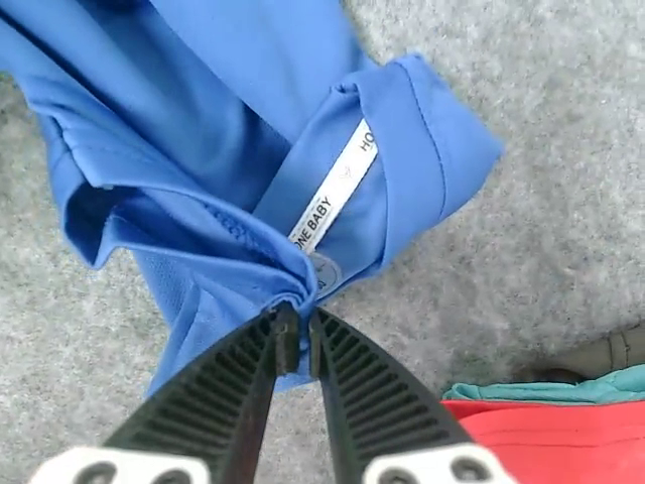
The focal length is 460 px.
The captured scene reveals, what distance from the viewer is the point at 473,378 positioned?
0.22 metres

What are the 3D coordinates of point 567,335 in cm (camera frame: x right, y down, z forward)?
(12.3, 4.8, 22.7)

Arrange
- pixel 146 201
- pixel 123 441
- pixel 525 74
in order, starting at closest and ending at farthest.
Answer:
pixel 123 441
pixel 146 201
pixel 525 74

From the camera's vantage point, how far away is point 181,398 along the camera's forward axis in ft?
0.30

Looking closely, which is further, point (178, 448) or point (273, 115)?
point (273, 115)

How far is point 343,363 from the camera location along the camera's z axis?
0.11 metres

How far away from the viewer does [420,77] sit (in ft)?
0.51

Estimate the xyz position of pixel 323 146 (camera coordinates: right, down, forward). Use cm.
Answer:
(0.2, -3.2, 16.3)

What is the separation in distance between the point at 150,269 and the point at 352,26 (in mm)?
125

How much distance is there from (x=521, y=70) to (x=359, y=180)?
9.6 centimetres

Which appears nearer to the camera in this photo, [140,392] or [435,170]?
[435,170]

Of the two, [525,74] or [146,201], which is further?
[525,74]

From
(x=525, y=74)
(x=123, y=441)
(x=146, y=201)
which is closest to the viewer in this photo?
(x=123, y=441)

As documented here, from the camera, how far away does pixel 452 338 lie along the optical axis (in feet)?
0.71

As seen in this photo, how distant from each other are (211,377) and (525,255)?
0.17 meters

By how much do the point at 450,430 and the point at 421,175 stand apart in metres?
0.09

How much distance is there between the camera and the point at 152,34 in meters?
0.16

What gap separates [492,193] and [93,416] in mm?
202

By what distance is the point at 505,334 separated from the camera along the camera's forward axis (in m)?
0.22

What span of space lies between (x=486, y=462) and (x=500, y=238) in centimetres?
15.4

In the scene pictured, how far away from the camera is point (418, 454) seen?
0.252ft

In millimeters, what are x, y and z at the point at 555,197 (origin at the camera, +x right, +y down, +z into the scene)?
(110, -19, 212)

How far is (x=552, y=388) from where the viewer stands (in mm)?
204
